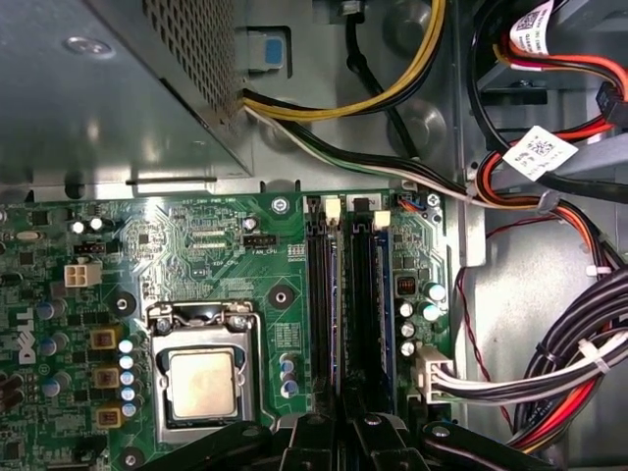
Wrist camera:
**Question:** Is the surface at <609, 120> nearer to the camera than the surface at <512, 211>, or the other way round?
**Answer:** Pretty sure it's the surface at <609, 120>.

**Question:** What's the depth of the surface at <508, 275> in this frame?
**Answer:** Depth: 204 mm.

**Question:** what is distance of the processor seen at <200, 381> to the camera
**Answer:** Maybe 180 mm.

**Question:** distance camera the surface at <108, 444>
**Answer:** 185 mm or so.

